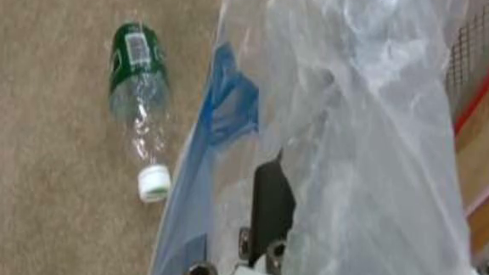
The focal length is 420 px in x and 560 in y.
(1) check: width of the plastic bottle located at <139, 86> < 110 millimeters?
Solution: yep
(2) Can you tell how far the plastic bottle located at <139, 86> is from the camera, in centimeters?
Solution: 40.6
